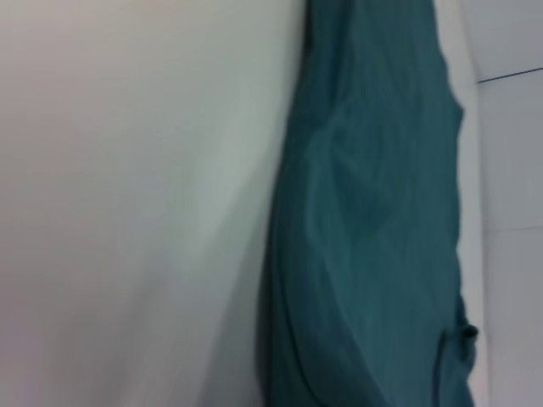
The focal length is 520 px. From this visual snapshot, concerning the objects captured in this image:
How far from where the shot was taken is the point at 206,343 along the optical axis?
0.634 feet

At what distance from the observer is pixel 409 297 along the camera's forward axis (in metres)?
0.445

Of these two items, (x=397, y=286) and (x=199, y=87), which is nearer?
(x=199, y=87)

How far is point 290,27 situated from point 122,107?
0.155 meters

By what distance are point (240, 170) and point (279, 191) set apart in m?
0.032

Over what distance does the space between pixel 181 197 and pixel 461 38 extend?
0.967 metres

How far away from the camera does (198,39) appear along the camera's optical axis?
211mm

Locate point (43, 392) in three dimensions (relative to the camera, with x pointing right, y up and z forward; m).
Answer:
(-0.056, -0.047, 0.132)

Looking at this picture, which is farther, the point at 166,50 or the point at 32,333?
the point at 166,50

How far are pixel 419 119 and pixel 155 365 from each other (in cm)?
47.7

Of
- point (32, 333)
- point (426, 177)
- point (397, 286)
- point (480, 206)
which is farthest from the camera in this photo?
point (480, 206)

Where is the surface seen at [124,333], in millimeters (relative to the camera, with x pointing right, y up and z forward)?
(-43, -39, 158)

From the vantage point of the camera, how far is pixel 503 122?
1111 mm

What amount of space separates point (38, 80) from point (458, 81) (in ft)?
2.907

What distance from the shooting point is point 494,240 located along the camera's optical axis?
995mm

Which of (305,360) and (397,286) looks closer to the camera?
(305,360)

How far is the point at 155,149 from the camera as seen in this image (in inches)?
7.09

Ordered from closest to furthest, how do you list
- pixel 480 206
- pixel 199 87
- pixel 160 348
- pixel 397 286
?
pixel 160 348
pixel 199 87
pixel 397 286
pixel 480 206

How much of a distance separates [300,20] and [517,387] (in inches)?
30.59

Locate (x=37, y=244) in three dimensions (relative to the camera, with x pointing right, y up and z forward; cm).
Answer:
(-5.9, -1.0, 13.5)

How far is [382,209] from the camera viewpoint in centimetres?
38.7

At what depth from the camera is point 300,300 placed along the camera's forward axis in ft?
0.755

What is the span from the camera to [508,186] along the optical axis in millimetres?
1035
